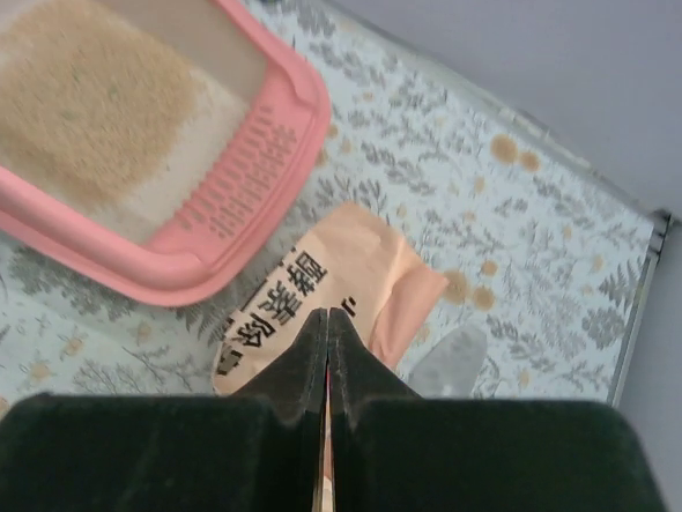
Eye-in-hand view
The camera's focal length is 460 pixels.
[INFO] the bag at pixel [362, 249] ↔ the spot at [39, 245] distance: 25.4 cm
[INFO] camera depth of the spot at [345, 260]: 29.7 cm
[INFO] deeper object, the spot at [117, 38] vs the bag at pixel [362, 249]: the spot at [117, 38]
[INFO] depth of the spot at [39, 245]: 34.7 cm
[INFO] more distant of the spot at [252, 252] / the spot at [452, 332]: the spot at [452, 332]
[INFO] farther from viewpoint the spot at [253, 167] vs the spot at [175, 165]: the spot at [175, 165]
